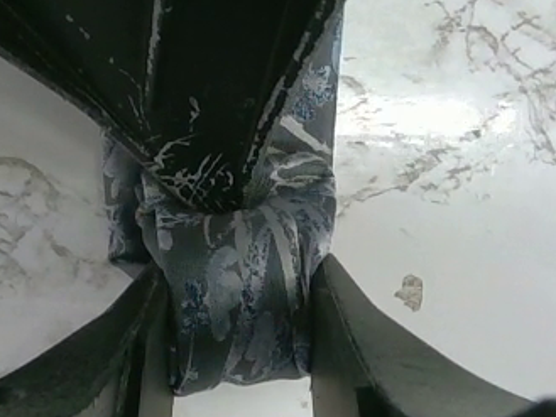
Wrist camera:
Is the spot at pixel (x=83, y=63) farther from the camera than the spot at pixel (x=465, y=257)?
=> No
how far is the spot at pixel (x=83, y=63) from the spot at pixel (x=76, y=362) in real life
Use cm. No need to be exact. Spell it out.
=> Five centimetres
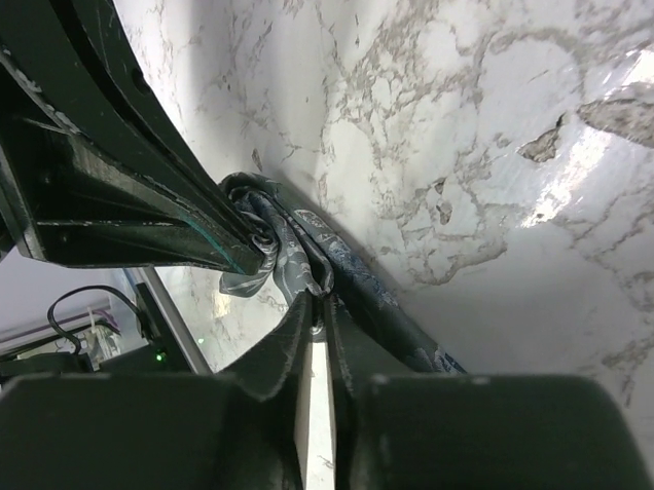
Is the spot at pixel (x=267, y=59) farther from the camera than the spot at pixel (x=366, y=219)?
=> Yes
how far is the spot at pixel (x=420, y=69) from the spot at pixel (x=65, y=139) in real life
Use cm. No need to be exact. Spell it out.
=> Eleven centimetres
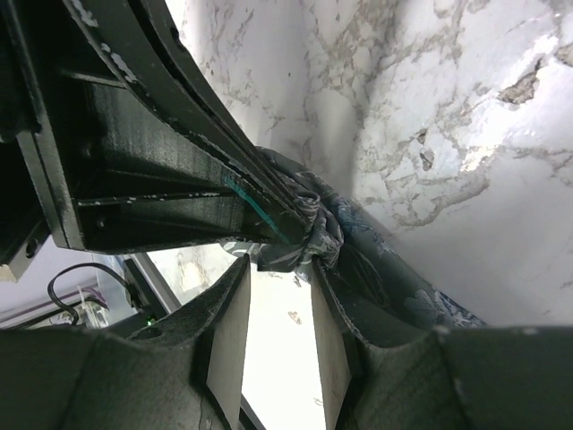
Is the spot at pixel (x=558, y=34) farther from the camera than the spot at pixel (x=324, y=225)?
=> No
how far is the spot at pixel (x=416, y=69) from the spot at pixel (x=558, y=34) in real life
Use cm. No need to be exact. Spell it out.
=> Three centimetres
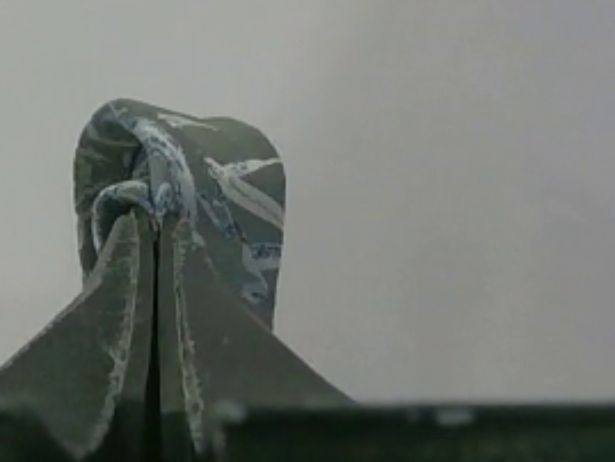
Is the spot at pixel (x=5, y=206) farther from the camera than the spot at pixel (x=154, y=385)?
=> Yes
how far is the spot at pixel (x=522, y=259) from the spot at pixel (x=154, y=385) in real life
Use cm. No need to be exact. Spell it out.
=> Forty-one centimetres
